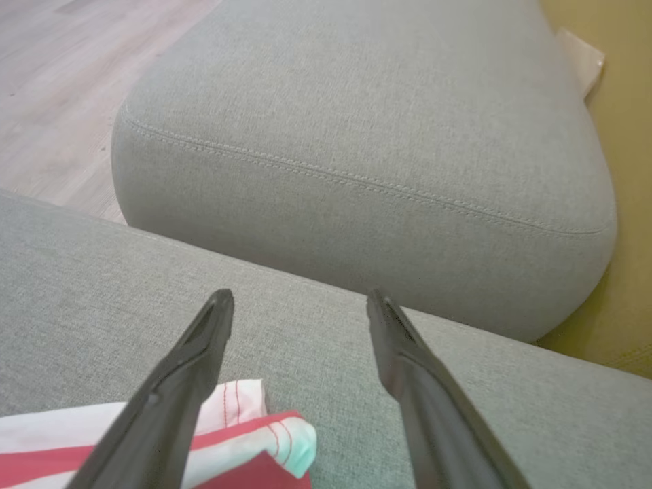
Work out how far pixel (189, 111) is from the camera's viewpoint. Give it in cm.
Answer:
Close to 34.1 cm.
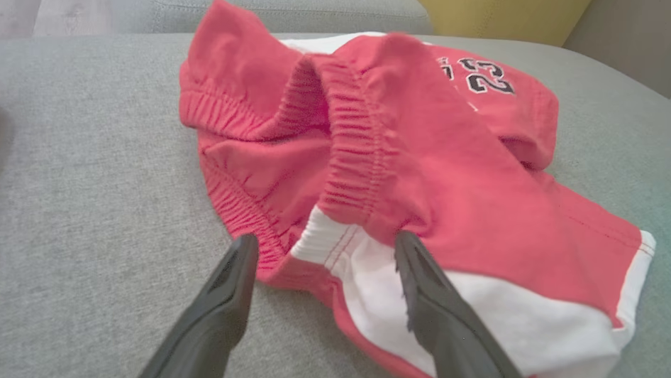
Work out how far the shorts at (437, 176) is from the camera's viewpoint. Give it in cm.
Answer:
Close to 12.9 cm.
